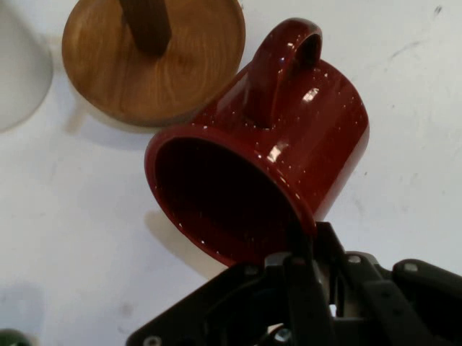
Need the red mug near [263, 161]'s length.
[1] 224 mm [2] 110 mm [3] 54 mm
[2]

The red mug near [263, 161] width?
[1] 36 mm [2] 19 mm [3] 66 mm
[3]

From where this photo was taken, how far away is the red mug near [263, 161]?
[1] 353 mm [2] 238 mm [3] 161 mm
[3]

